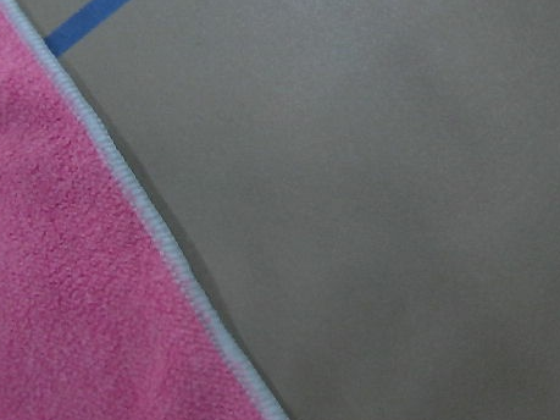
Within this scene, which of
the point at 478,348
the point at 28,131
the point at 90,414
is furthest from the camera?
the point at 28,131

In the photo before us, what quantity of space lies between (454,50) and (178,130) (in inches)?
3.69

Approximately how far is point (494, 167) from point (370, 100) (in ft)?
0.14

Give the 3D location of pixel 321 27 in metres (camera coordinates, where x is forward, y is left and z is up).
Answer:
(0.187, -0.014, 0.061)

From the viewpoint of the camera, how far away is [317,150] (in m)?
0.18

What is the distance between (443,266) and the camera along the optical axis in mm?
169

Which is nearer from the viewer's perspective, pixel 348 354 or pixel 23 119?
pixel 348 354

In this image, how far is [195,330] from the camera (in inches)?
7.09

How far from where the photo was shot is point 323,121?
0.600 feet

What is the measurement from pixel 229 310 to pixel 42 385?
0.232 feet

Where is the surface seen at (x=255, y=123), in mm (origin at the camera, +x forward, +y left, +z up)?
(188, 8, 29)

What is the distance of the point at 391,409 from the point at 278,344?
0.04 meters

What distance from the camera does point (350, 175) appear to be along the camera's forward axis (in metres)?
0.18

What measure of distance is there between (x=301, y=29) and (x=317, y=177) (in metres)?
0.05

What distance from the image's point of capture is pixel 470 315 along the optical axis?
165 millimetres

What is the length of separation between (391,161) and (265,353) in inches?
2.83

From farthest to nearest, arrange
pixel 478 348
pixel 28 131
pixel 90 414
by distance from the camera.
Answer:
pixel 28 131
pixel 90 414
pixel 478 348

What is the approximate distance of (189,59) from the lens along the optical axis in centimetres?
19.7

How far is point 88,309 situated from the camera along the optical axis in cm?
19.0

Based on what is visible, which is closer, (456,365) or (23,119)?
(456,365)

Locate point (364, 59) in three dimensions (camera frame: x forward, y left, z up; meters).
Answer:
(0.182, -0.027, 0.049)

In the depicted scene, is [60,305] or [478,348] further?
[60,305]

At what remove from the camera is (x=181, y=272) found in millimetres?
184
